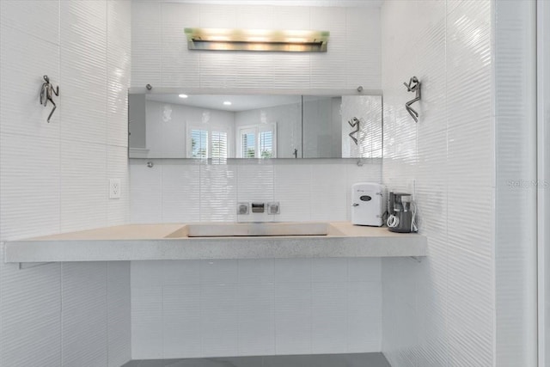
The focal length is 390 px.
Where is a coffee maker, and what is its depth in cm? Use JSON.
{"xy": [401, 212], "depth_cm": 197.2}
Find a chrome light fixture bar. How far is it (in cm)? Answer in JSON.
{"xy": [257, 40], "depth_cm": 246.2}
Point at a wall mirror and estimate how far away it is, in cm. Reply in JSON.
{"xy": [255, 126], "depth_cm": 246.2}
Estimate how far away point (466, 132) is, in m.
1.59
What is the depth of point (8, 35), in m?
1.74
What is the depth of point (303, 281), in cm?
251.0
